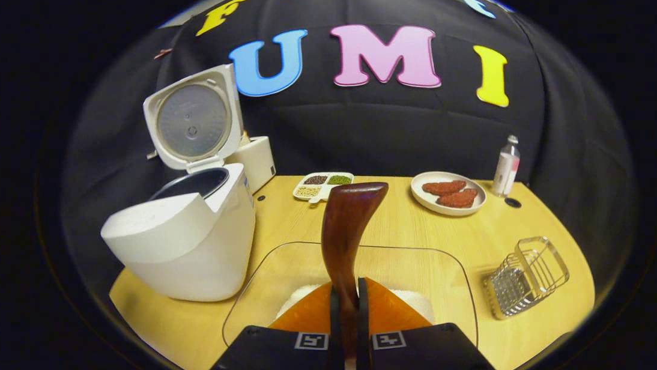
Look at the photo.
Input: Order point (359, 158) and point (489, 254) by distance to the camera: which is closest?
Output: point (489, 254)
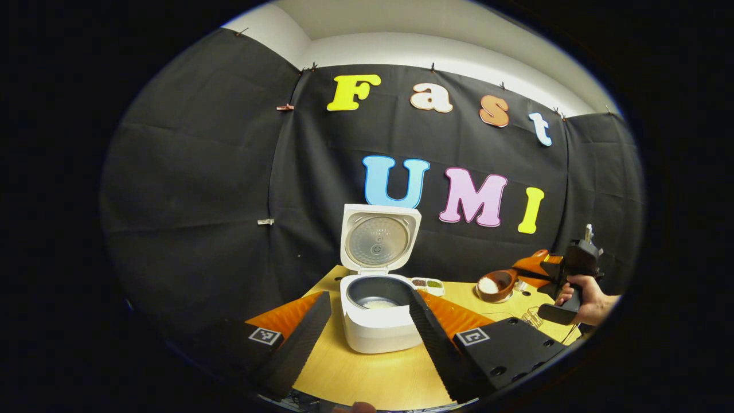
Input: Order point (361, 280) and point (409, 344) by distance to the camera: which is closest?
Output: point (409, 344)
